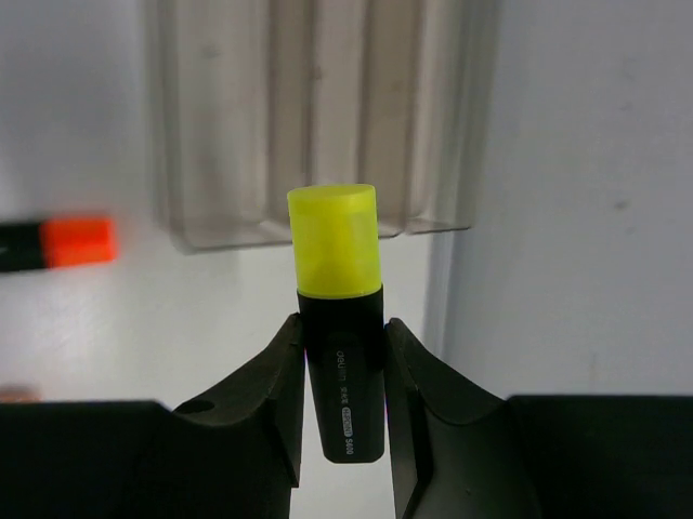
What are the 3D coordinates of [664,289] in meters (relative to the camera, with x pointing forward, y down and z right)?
(0.326, 0.019, 0.240)

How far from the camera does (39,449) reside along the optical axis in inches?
1.24

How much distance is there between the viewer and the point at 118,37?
234mm

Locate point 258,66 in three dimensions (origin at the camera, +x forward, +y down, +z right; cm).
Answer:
(28.1, -13.2, -6.4)

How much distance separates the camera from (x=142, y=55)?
243 millimetres

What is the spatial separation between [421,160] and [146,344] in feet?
0.868

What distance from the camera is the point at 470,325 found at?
0.477 m

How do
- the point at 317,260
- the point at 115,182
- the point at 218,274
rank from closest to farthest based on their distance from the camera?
the point at 317,260
the point at 115,182
the point at 218,274

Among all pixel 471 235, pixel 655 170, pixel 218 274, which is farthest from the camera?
pixel 471 235

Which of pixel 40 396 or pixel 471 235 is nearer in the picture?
pixel 40 396

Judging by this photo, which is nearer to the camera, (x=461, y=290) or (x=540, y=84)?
(x=540, y=84)

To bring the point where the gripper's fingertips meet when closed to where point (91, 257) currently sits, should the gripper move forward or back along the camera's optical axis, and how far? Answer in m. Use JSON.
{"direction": "forward", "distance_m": 0.088}

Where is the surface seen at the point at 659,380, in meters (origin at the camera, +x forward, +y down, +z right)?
(0.333, 0.091, 0.242)

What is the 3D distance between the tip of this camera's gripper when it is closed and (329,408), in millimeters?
28

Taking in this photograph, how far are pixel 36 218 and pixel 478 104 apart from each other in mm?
385

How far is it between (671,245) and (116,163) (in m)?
0.390

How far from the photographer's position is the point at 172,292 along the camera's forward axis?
285mm

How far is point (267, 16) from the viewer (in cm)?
27.7

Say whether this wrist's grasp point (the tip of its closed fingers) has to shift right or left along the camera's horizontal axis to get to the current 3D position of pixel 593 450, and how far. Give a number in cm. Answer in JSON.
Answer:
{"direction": "right", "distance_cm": 2.1}

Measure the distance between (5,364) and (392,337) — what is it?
9.63 inches

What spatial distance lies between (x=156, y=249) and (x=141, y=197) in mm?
34

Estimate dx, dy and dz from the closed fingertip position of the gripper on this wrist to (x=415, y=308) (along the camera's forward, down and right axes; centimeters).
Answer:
(27.6, 2.2, 6.3)

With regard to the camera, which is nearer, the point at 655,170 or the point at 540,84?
the point at 655,170

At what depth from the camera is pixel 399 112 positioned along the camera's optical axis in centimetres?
35.1

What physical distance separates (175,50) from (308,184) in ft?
0.395

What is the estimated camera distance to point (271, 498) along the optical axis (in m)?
0.068

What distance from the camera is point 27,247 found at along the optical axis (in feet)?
0.720
